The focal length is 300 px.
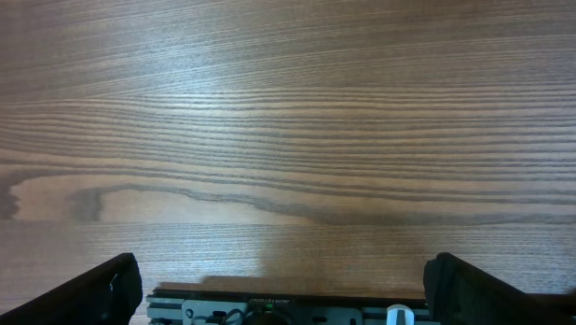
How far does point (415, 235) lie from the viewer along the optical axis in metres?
0.324

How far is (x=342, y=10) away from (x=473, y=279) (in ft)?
0.991

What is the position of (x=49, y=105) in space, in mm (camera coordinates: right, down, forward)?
(-295, -70, 370)

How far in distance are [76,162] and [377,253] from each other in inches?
14.82

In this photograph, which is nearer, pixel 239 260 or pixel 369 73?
pixel 369 73

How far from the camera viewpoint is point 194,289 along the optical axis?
0.367 m

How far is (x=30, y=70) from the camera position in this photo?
369 millimetres

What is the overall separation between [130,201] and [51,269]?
0.153 meters

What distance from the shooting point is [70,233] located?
15.12 inches

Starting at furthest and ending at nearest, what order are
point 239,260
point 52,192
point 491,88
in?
1. point 52,192
2. point 239,260
3. point 491,88

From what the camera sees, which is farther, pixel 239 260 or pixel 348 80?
pixel 239 260

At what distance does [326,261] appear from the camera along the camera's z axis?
0.340 m

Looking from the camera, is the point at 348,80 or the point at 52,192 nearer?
the point at 348,80

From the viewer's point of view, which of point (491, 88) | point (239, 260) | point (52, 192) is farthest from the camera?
point (52, 192)

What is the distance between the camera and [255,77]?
33.1 cm

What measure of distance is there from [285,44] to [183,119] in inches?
5.62

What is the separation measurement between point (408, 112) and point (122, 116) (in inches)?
12.80

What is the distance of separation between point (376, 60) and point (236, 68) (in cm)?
15.0

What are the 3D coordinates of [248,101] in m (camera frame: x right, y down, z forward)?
(-0.044, -0.067, 0.335)

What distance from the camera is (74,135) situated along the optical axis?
1.213ft

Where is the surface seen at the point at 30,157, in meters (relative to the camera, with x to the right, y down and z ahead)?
(-0.329, -0.007, 0.381)

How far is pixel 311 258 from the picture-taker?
342 millimetres

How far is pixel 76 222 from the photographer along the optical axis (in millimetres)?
381
